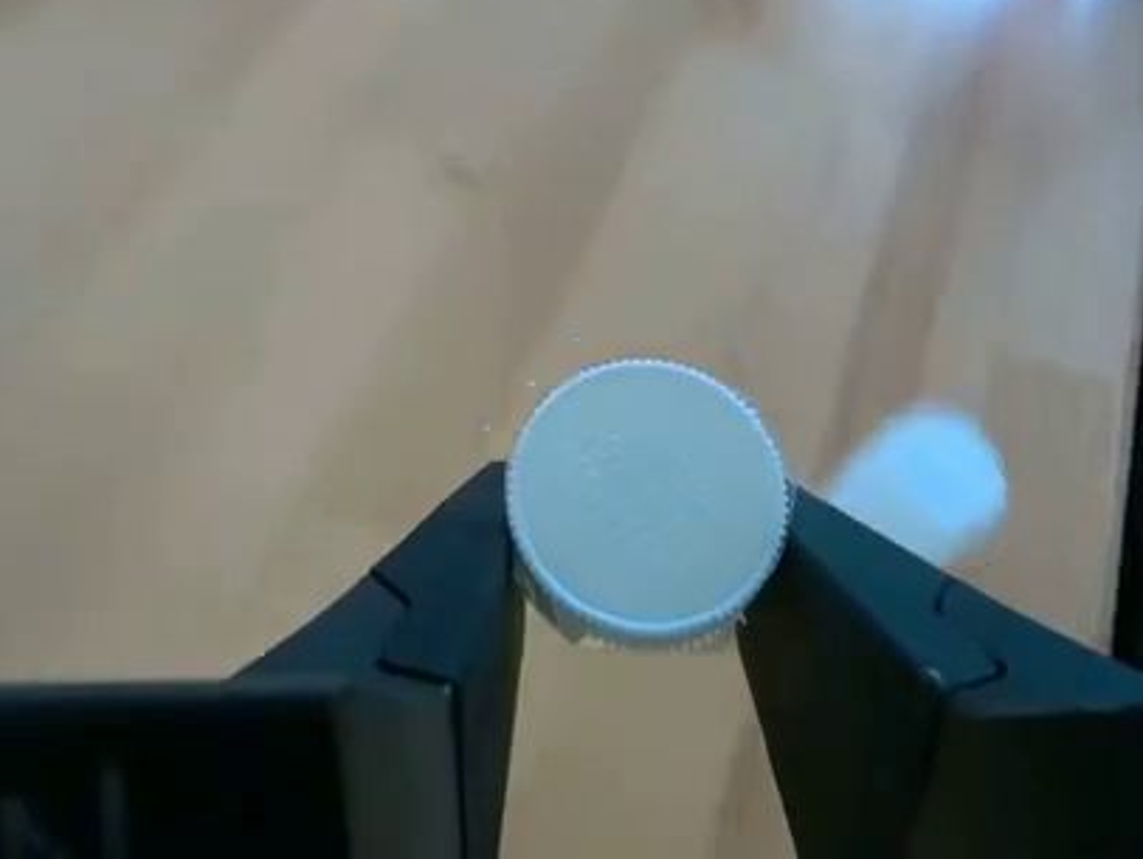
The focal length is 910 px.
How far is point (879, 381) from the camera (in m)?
0.30
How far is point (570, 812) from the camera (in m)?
0.23
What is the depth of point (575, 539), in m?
0.09
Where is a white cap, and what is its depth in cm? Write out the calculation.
Pixel: (643, 488)
Edges: (650, 361), (650, 646)
Size in pixels = 646 - 361 = 285 px
Real size ≈ 2.7 cm
Distance from the camera = focal length · real size / size in pixels = 910 · 2.7 / 285 = 8.6 cm
